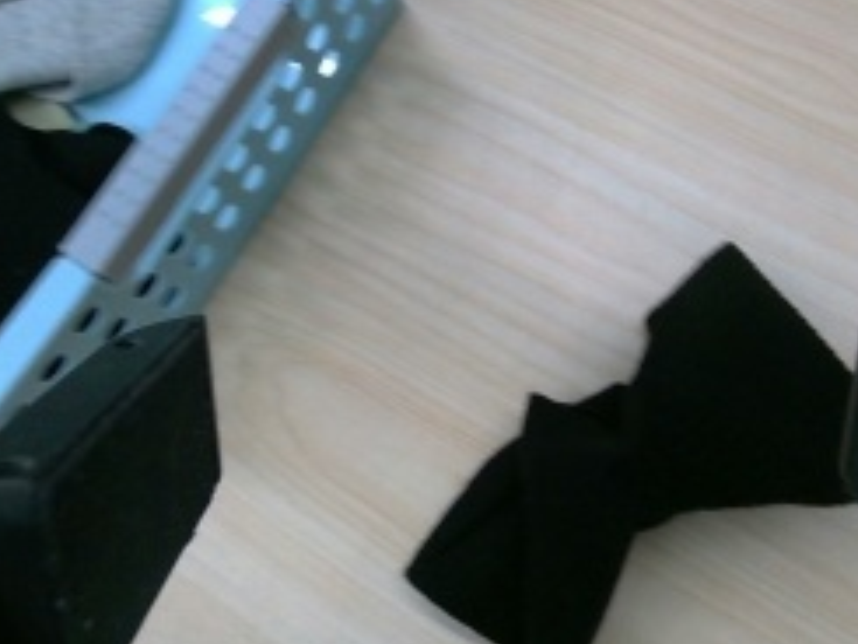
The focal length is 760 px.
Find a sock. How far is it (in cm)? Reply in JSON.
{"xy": [667, 453], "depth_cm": 20.2}
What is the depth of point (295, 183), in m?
0.262
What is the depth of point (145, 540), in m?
0.078
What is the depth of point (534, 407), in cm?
22.6
